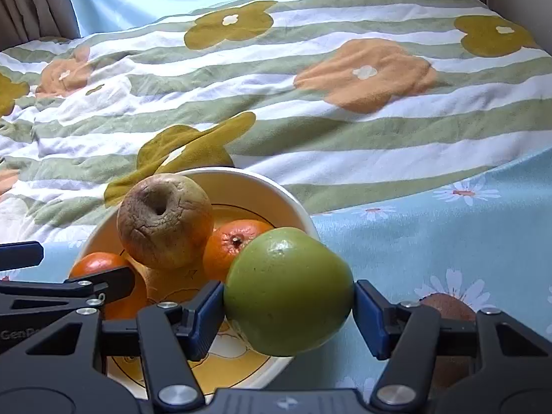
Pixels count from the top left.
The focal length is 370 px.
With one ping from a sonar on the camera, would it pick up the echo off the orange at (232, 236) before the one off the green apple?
no
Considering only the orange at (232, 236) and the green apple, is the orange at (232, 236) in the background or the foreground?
the background
